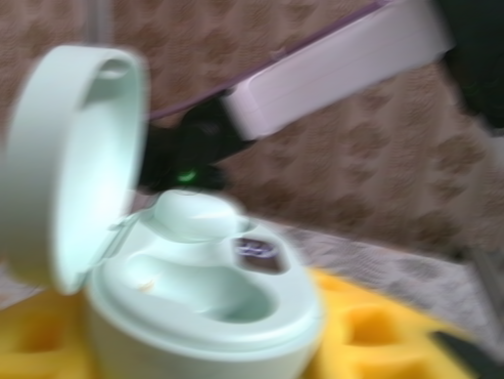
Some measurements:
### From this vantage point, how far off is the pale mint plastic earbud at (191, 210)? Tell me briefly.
Somewhere near 8.3 cm.

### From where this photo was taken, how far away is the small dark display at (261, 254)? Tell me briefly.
Looks like 7.6 cm.

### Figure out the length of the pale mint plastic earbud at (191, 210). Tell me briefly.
It's 2.0 cm long.

